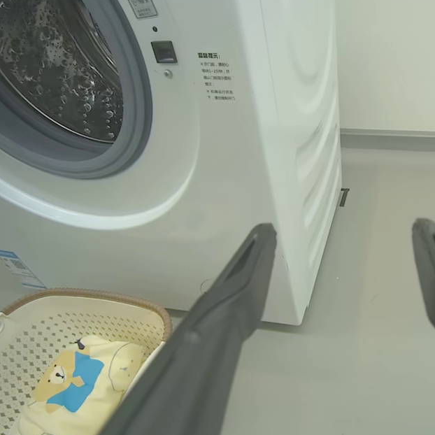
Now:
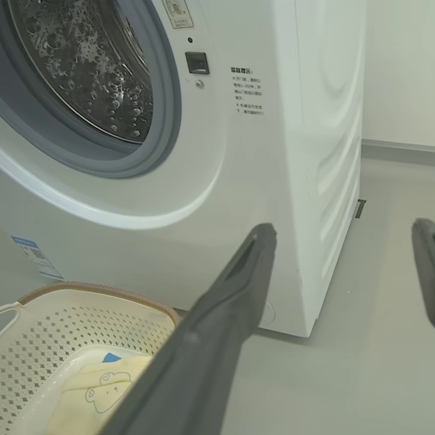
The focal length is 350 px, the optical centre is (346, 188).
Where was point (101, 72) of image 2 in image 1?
[69, 75]
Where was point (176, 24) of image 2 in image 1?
[139, 14]
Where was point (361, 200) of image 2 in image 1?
[345, 189]
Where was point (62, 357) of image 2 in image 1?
[51, 365]
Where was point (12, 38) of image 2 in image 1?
out of view
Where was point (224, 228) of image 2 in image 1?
[206, 220]
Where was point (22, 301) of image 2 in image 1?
[5, 311]
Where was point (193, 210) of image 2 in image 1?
[173, 204]
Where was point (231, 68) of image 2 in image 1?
[198, 54]
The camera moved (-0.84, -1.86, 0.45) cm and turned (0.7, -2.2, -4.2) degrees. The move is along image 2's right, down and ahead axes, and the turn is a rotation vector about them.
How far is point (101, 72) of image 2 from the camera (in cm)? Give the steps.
In image 1: (69, 75)
Lens distortion: too large to triangulate
Estimated depth ~ 53.6 cm
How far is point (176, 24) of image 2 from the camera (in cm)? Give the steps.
In image 1: (139, 14)
Lens distortion: too large to triangulate
Estimated depth ~ 33.5 cm
